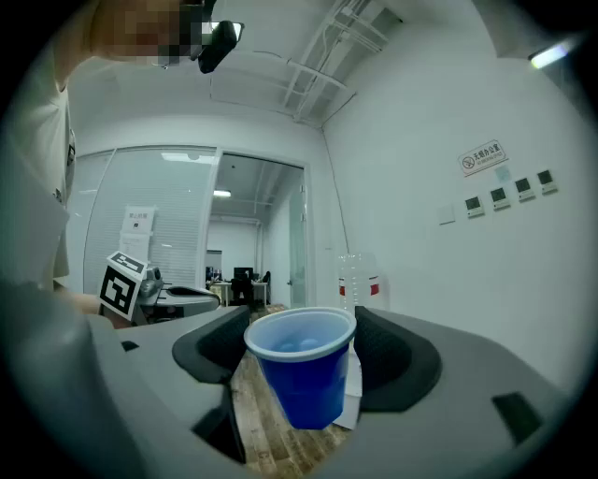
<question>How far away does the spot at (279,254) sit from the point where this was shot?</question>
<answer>~3.40 m</answer>
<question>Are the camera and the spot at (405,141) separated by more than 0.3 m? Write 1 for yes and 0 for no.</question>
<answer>1</answer>
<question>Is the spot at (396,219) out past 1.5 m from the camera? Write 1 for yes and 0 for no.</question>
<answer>0</answer>
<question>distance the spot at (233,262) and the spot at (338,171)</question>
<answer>~4.21 m</answer>
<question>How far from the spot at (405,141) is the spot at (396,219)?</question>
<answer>~0.54 m</answer>
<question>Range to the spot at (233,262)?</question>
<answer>~4.34 m</answer>
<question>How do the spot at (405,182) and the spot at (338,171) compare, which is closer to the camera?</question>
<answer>the spot at (405,182)</answer>
